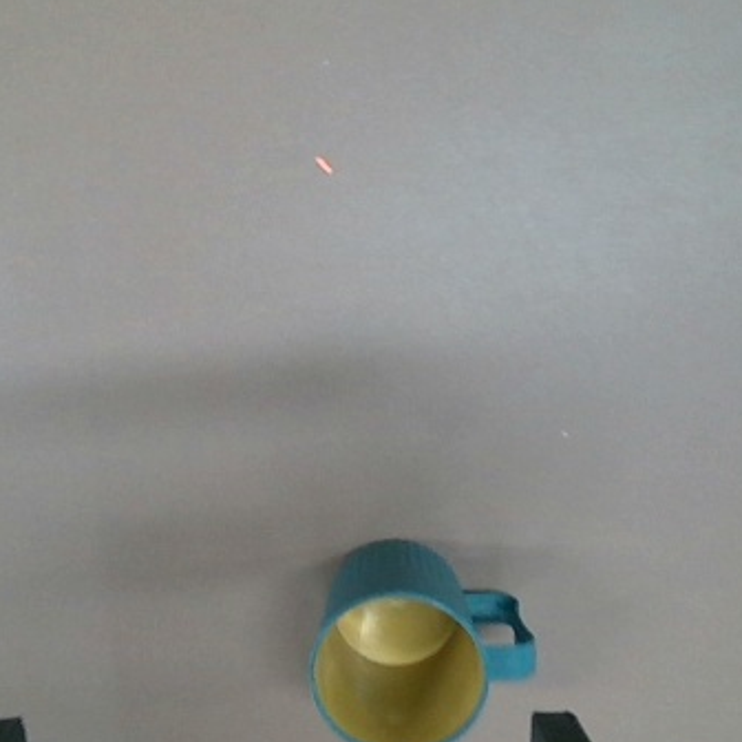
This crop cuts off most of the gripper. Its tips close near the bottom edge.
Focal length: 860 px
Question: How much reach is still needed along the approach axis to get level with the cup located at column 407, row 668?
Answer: It's 11.9 inches.

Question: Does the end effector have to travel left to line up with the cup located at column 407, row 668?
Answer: no

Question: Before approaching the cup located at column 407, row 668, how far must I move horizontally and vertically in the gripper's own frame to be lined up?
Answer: You'd move 2.1 inches to the right and 4.6 inches down.

